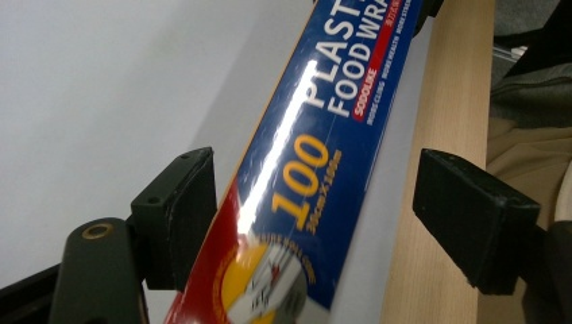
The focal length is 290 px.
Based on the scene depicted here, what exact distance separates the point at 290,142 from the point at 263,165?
1.5 centimetres

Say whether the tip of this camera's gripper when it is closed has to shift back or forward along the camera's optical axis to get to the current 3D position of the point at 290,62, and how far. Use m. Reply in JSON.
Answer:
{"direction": "forward", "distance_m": 0.021}

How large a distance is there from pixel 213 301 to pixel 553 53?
452 millimetres

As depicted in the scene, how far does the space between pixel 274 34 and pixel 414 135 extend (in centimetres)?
14.6

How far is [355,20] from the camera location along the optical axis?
141 millimetres

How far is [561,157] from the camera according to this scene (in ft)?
0.821

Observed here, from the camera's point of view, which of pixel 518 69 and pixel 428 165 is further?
pixel 518 69

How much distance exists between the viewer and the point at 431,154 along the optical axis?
3.59 inches

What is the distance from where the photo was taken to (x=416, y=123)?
250 mm

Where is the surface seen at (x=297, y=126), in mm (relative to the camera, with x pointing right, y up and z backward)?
(5, 15, -122)

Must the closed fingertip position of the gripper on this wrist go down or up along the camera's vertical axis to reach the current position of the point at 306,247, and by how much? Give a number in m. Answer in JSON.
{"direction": "down", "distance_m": 0.030}

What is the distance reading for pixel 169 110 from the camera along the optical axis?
0.705 ft

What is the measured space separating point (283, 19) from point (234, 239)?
0.213 meters

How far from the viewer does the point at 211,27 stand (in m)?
0.244

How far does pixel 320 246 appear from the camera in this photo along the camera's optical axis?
0.362ft

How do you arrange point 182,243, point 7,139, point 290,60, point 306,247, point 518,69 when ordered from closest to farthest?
point 182,243 → point 306,247 → point 290,60 → point 7,139 → point 518,69

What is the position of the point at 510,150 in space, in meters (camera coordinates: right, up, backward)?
(0.199, 0.010, -0.257)

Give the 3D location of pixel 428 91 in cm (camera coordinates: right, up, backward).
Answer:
(12.8, 6.4, -26.3)

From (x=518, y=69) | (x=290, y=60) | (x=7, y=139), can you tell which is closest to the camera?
(x=290, y=60)

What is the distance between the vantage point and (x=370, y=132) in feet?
0.405

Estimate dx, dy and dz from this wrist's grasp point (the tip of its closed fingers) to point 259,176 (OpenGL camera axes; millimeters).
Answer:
(-20, -4, -3)

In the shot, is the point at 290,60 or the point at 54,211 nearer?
the point at 290,60

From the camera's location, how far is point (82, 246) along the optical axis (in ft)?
0.196

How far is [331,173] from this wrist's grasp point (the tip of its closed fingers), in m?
0.010

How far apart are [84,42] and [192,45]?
0.270 feet

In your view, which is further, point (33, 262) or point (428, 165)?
point (33, 262)

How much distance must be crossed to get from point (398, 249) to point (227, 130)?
0.152m
